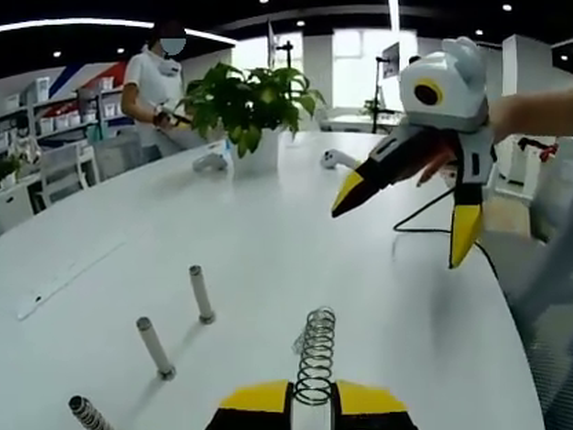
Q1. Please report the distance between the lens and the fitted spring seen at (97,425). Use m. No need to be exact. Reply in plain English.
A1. The fitted spring seen at (97,425) has a depth from the camera of 0.12 metres.

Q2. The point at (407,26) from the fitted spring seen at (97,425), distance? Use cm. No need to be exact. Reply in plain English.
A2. The vector from the point at (407,26) to the fitted spring seen at (97,425) has a length of 609 centimetres.

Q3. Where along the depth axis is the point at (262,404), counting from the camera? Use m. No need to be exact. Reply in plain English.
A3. The point at (262,404) is at a depth of 0.08 metres.

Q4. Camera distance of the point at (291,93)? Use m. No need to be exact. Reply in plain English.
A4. The estimated depth of the point at (291,93) from the camera is 0.75 metres.

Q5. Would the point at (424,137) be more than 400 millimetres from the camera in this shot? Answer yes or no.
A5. no

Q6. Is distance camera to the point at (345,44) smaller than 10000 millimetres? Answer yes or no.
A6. yes

